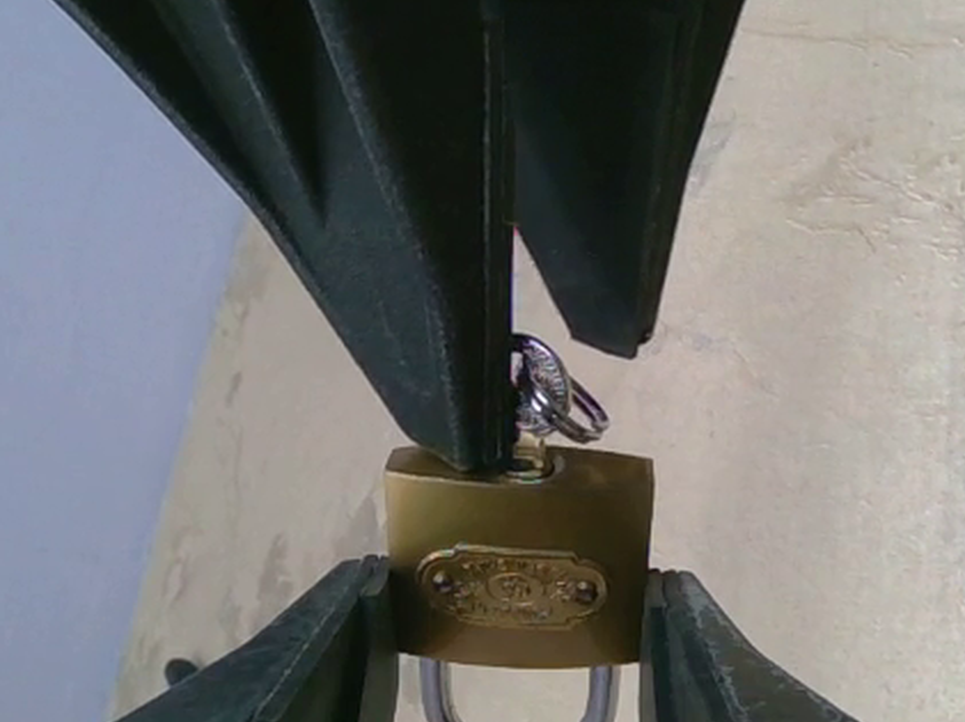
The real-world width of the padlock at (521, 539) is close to 35 mm.
